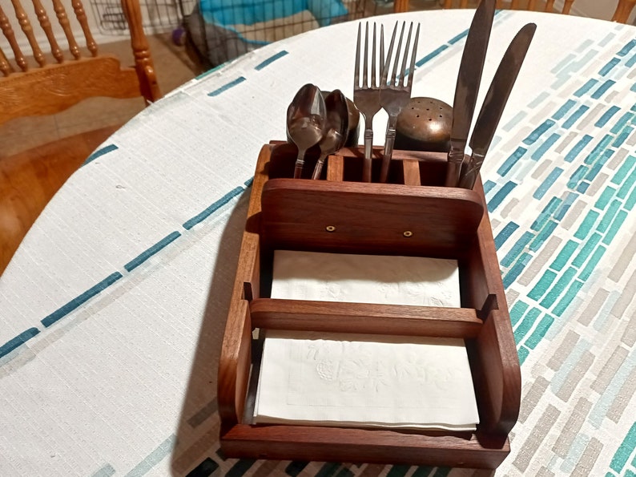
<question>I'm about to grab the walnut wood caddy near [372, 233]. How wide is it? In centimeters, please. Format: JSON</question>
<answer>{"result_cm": 24}</answer>
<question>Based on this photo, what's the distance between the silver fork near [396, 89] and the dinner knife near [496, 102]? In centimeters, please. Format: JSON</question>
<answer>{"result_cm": 9}</answer>
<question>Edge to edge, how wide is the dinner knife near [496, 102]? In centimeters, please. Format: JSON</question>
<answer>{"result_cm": 2}</answer>
